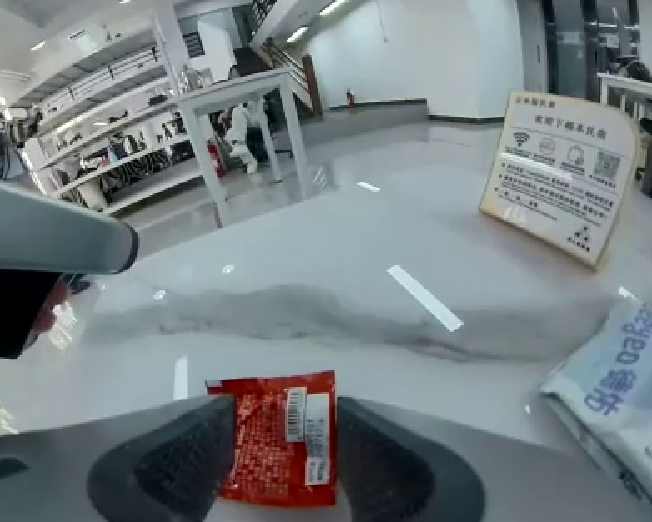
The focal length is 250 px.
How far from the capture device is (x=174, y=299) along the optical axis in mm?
188

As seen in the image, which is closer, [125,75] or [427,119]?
[125,75]

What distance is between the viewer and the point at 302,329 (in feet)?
0.490

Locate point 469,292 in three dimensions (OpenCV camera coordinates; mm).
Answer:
(92, 19, 151)

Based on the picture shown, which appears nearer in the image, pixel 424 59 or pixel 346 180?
pixel 346 180

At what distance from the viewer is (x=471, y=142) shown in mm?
2355

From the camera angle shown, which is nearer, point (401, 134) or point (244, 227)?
point (244, 227)

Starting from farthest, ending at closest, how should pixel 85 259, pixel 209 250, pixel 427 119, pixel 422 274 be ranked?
pixel 427 119 > pixel 209 250 > pixel 422 274 > pixel 85 259

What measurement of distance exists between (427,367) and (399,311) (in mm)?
40

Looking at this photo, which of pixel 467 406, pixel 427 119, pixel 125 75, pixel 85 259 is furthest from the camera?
pixel 427 119

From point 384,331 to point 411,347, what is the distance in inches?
0.71

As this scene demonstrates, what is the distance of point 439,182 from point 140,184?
3.491 m

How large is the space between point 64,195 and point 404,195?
3659mm

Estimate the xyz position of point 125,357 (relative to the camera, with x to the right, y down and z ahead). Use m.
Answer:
(-0.146, 0.071, 0.141)

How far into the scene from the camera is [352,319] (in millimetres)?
150

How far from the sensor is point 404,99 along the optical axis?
4215 millimetres

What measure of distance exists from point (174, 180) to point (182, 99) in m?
1.768

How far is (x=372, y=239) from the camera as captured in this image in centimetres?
21.8

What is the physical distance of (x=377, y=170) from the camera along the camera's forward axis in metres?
1.861

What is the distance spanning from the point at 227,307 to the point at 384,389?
122 millimetres

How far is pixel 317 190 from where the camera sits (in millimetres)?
1689

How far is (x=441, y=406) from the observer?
10.0 cm

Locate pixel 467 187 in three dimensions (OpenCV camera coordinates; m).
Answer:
(0.169, -0.087, 0.280)
